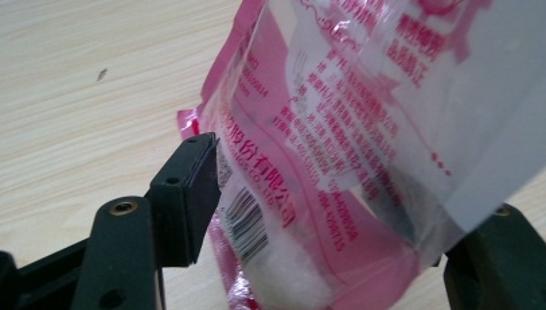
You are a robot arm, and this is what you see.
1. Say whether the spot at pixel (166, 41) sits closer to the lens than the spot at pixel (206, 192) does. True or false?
False
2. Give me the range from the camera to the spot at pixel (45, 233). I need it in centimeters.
About 15.6 cm
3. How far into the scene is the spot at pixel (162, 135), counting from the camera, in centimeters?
About 19.2 cm
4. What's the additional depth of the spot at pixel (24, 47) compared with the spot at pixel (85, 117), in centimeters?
About 6.1 cm
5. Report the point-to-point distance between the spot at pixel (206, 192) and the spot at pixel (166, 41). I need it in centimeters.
About 22.1 cm
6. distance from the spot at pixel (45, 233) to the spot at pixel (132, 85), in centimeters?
About 12.0 cm
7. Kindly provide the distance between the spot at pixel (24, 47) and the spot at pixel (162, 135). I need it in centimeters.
About 19.4 cm
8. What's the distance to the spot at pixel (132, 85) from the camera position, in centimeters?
About 22.6 cm
